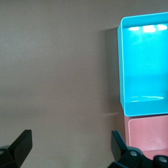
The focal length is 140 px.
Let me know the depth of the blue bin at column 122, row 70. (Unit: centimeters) about 45.3 cm
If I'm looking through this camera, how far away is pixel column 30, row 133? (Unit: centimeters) about 15.0 cm
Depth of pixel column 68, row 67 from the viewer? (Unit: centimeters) about 53.2 cm
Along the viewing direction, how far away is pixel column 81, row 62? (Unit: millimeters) about 527 mm
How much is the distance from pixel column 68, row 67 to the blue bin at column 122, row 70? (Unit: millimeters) about 205 mm
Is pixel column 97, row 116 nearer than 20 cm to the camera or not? no
